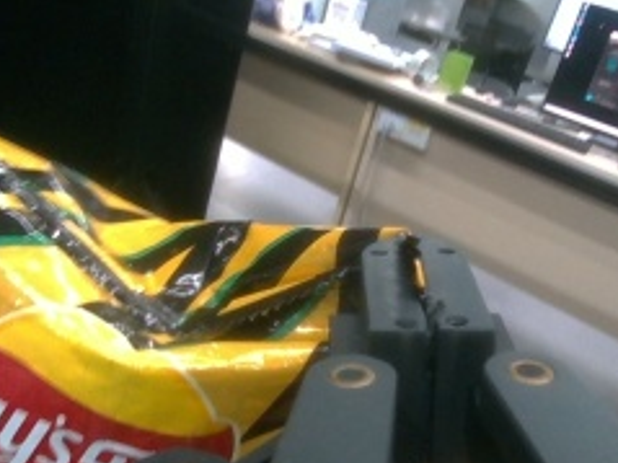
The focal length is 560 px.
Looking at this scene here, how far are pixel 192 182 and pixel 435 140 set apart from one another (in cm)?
68.7

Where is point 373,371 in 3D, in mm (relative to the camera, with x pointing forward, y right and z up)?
(72, 8, -18)

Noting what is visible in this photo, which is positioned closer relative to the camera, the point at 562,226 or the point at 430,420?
the point at 430,420

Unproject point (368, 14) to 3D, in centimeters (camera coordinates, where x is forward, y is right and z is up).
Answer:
(448.0, 48.0, 172.4)

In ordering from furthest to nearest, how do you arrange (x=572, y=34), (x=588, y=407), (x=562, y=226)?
(x=572, y=34) > (x=562, y=226) > (x=588, y=407)

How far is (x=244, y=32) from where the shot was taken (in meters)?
1.328

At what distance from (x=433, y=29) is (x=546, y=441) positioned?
14.993 feet

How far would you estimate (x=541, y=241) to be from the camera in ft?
4.887

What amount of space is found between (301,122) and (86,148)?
679mm

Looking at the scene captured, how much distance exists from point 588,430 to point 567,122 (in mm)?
1850

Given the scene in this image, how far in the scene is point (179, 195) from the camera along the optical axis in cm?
155.3

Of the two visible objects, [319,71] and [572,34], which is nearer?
[319,71]

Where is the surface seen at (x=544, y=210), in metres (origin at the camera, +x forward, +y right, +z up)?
(1.468, 0.634, 0.056)

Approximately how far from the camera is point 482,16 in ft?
13.187

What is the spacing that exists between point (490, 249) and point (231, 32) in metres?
0.904

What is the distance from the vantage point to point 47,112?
4.397 feet

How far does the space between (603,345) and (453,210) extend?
93.4 cm

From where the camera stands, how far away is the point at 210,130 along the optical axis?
144.6 centimetres

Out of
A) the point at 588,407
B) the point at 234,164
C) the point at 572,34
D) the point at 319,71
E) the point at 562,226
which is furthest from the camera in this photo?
the point at 234,164

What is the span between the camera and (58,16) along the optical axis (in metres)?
1.263

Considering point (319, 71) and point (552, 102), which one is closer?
point (319, 71)

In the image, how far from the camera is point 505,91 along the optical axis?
198.1 cm

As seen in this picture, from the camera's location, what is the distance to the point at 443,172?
1612mm
